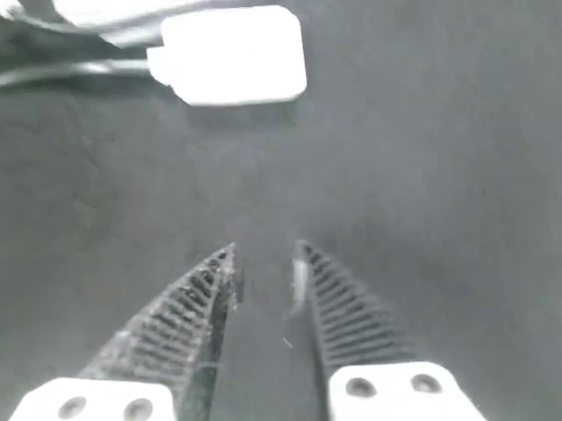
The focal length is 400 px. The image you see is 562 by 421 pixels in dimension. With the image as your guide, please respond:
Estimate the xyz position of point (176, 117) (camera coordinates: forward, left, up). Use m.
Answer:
(0.171, 0.043, 0.038)

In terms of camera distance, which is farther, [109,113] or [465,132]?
[465,132]

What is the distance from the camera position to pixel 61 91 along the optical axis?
0.16 m

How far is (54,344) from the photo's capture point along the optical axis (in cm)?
17.2

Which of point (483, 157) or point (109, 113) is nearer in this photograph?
point (109, 113)

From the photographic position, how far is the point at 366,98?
0.596 ft

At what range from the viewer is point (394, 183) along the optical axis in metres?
0.19

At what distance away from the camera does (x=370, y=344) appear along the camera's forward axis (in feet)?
0.29

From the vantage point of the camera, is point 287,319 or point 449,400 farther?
point 287,319

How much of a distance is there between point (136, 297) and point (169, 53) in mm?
103

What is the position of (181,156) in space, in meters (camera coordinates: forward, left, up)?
(0.172, 0.041, 0.021)

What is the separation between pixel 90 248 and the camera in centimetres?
17.0

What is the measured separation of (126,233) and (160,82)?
6.6cm

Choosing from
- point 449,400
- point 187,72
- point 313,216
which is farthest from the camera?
point 313,216

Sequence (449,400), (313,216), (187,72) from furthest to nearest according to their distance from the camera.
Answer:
(313,216) > (187,72) > (449,400)

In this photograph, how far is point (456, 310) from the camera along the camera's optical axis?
0.20 m

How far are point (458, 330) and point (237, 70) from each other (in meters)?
0.16

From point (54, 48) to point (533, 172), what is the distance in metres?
0.22

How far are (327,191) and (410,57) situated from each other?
7.2 centimetres

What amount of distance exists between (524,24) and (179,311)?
20.3 centimetres

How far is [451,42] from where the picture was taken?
0.608 feet

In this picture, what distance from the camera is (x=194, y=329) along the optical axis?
0.305 feet

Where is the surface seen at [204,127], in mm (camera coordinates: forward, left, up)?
(173, 31, 34)
